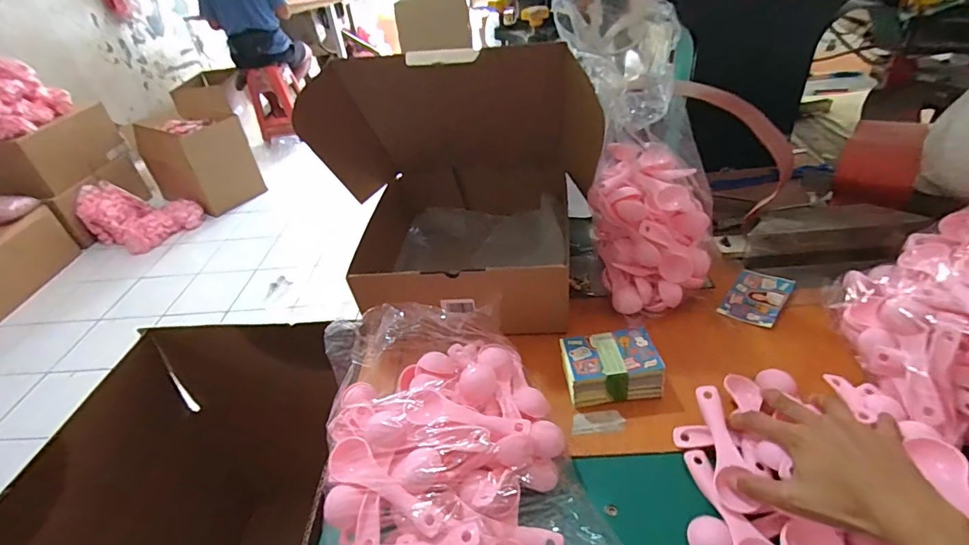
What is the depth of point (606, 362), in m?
0.473
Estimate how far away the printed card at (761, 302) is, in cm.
57.0
